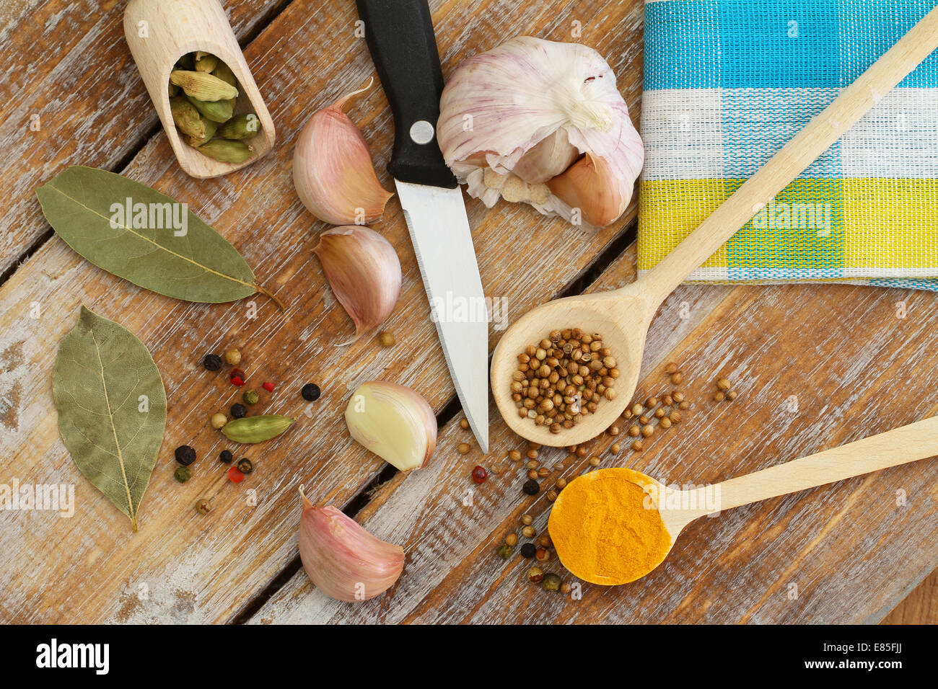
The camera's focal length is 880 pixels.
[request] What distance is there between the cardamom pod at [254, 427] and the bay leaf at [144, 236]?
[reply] 54 mm.
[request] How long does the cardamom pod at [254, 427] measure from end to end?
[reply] 17 mm.
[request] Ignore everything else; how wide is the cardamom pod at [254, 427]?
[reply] 6 mm.
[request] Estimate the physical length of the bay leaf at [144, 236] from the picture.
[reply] 66 mm.
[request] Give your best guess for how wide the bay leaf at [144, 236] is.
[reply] 23 mm.
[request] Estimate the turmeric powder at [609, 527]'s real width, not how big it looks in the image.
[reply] 30 mm.
